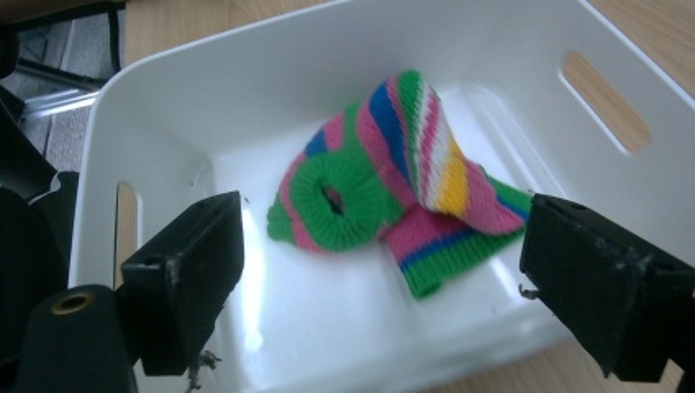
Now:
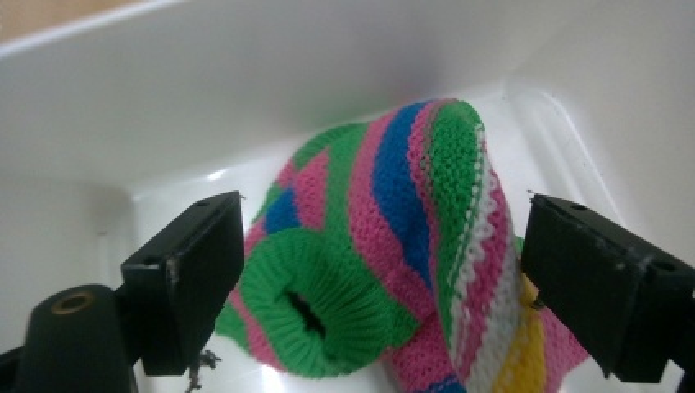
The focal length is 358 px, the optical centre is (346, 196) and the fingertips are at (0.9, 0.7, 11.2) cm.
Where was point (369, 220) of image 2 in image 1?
[370, 132]
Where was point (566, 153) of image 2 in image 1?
[502, 124]
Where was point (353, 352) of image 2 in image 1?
[364, 220]
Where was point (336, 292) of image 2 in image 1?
[351, 177]
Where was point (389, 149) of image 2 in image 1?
[378, 95]
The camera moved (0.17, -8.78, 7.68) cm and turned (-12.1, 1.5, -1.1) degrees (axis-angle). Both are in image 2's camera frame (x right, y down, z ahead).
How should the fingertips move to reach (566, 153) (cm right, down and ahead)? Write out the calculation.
In image 1: (502, 124)
Lens distortion: small
Corrected for the turn = (502, 124) rotated by (12.1, -1.5, 1.1) degrees = (503, 45)
Parallax in y = 45 - 153 = -108 px
Pixels from centre = 45 - 196 = -151 px
Depth = (focal length × move down - pixels from centre × move ahead) / parallax = (358 × (-8.78) - (-151) × 7.68) / (-108) = (-3143.24 - (-1159.68)) / (-108) = -1983.56 / (-108) = 18.4 cm
Right of the camera = (x - centre x) × depth / focal length = (566 - 346) × 18.4 / 358 = 11.3 cm
Down from the camera = (y - centre y) × depth / focal length = (153 - 196) × 18.4 / 358 = -2.2 cm
Offset = (right, down, depth) - fingertips = (11.3, -2.2, 18.4) - (0.9, 0.7, 11.2) = (10.4, -2.9, 7.2) cm
Would closing now pinch that exact spot? no
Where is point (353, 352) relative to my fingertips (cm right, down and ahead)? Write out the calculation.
In image 1: (364, 220)
Lens distortion: small
Corrected for the turn = (364, 220) rotated by (12.1, -1.5, 1.1) degrees = (355, 144)
Parallax in y = 144 - 352 = -208 px
Pixels from centre = 144 - 196 = -52 px
Depth = (focal length × move down - pixels from centre × move ahead) / parallax = (358 × (-8.78) - (-52) × 7.68) / (-208) = (-3143.24 - (-399.36)) / (-208) = -2743.88 / (-208) = 13.2 cm
Right of the camera = (x - centre x) × depth / focal length = (353 - 346) × 13.2 / 358 = 0.3 cm
Down from the camera = (y - centre y) × depth / focal length = (352 - 196) × 13.2 / 358 = 5.8 cm
Offset = (right, down, depth) - fingertips = (0.3, 5.8, 13.2) - (0.9, 0.7, 11.2) = (-0.6, 5.1, 2.0) cm
Would closing now pinch that exact spot? no
